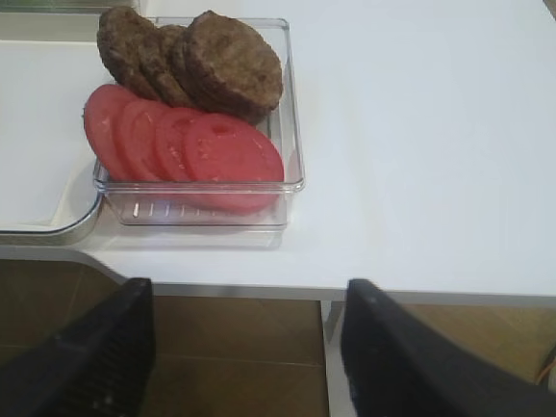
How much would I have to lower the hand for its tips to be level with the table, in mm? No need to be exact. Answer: 157
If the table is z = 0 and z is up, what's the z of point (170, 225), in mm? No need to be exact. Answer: 0
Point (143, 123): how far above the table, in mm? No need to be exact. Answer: 46
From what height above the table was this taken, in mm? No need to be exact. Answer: 270
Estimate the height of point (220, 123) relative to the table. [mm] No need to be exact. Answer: 30
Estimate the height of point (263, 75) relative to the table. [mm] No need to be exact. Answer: 36
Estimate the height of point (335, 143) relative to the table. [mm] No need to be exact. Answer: 0
